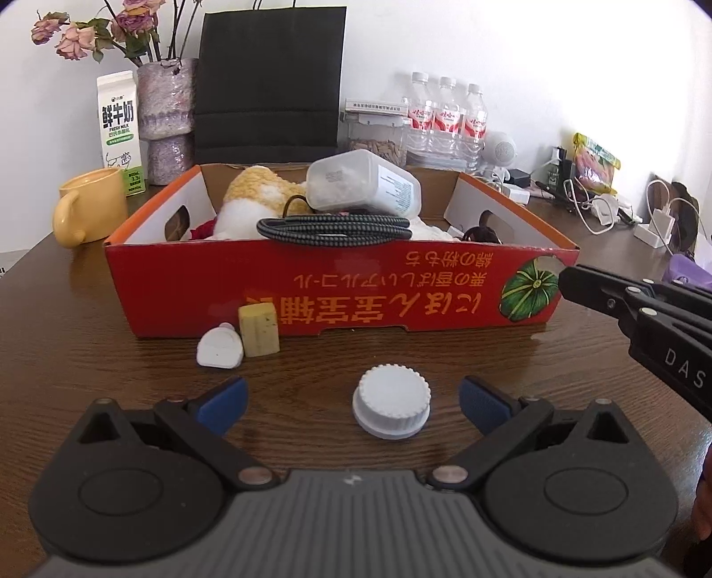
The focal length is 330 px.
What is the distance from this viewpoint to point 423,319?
8.68 inches

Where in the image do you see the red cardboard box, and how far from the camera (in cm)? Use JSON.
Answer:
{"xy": [338, 289], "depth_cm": 19.4}

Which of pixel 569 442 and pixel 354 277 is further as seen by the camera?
pixel 354 277

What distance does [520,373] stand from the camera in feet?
0.655

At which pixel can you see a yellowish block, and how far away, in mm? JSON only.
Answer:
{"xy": [259, 330], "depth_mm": 186}

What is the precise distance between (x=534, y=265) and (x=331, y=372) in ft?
0.508

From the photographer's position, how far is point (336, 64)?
17.77 inches

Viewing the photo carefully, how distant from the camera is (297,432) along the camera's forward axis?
0.155 meters

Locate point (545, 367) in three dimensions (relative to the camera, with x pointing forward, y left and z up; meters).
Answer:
(0.205, -0.137, -0.050)

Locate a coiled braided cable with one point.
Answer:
(334, 227)

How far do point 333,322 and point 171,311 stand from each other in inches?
4.10

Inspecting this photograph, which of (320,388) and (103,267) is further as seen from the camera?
(103,267)

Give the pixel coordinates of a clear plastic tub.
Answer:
(363, 182)

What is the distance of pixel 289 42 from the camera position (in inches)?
16.80

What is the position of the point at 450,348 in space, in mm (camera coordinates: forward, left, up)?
(217, -65, -35)

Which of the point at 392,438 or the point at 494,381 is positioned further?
the point at 494,381

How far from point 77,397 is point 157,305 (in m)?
0.083

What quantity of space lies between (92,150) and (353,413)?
80.5 centimetres

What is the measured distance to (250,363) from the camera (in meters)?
0.191

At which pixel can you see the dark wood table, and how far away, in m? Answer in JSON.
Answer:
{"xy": [445, 356], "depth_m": 0.210}

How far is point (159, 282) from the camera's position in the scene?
0.561 ft

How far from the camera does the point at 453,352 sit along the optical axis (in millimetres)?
213

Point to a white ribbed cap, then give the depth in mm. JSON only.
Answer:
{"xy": [392, 407], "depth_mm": 154}
